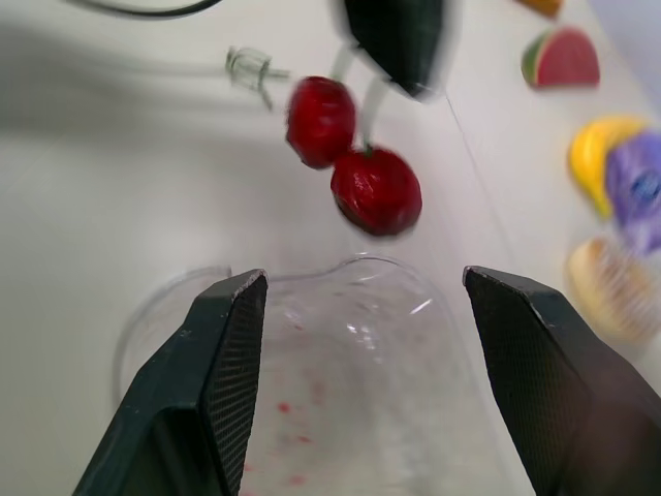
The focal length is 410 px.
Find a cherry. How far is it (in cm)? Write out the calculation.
Position in the image: (322, 109)
Edge pixels: (316, 167), (326, 79)
Size in the image = √((326 − 316)² + (167 − 79)²) = 89 px
True size ≈ 2.8 cm
Distance = focal length × true size ÷ size in the image = 410 × 2.8 ÷ 89 = 12.9 cm
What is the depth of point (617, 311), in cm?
33.1
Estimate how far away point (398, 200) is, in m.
0.11
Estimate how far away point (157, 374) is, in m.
0.06
